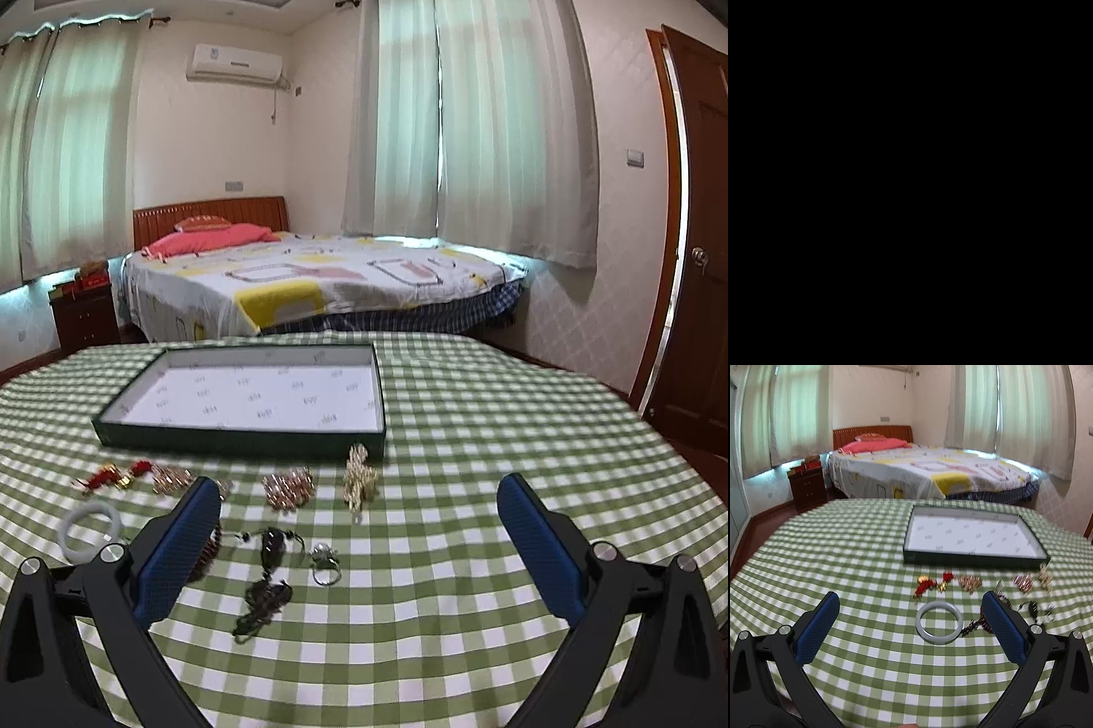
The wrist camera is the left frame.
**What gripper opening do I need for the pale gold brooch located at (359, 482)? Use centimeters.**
roughly 3 cm

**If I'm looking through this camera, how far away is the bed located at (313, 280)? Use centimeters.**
roughly 81 cm

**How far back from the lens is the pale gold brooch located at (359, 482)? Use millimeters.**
roughly 276 mm

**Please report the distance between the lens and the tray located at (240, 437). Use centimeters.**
roughly 31 cm

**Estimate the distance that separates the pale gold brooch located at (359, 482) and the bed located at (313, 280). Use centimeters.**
roughly 64 cm

